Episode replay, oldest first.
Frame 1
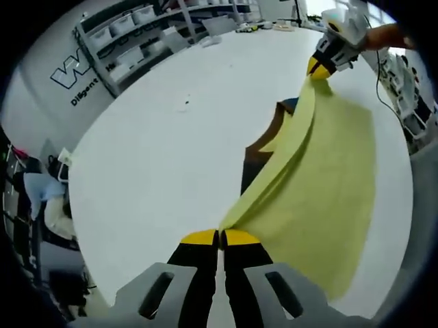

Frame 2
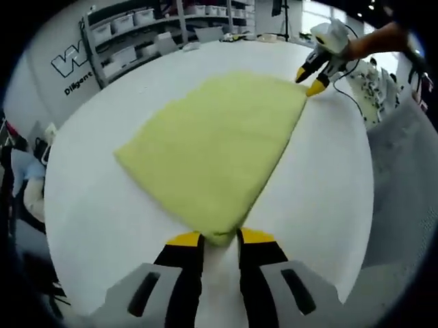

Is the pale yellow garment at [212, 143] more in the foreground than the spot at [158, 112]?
yes
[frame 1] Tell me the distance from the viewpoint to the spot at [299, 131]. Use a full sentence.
Measured from the camera, the spot at [299, 131] is 0.185 m away.
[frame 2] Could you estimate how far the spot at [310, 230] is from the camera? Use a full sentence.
From the look of it, the spot at [310, 230] is 0.118 m from the camera.
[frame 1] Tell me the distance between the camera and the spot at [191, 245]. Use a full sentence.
From where the picture was taken, the spot at [191, 245] is about 0.081 m away.
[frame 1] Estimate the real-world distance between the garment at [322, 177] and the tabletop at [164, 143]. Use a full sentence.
A straight line from the garment at [322, 177] to the tabletop at [164, 143] would be 0.271 m long.
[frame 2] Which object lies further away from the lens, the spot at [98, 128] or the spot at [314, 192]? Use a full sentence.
Out of the spot at [98, 128] and the spot at [314, 192], the one further from the camera is the spot at [98, 128].
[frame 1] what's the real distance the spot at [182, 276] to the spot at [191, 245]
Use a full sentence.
A straight line from the spot at [182, 276] to the spot at [191, 245] would be 0.031 m long.
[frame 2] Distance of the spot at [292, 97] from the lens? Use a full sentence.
The distance from the camera to the spot at [292, 97] is 0.264 m.
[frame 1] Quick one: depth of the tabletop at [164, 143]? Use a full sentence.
The tabletop at [164, 143] lies at roughly 0.270 m from the camera.
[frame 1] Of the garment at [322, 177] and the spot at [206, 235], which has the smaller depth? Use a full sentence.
Between the garment at [322, 177] and the spot at [206, 235], the lens is nearest to the spot at [206, 235].
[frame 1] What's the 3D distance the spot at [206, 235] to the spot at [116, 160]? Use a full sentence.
The 3D distance between the spot at [206, 235] and the spot at [116, 160] comes to 0.318 m.
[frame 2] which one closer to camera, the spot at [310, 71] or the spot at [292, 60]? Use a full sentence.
For the spot at [310, 71] versus the spot at [292, 60], closer to the camera is the spot at [310, 71].
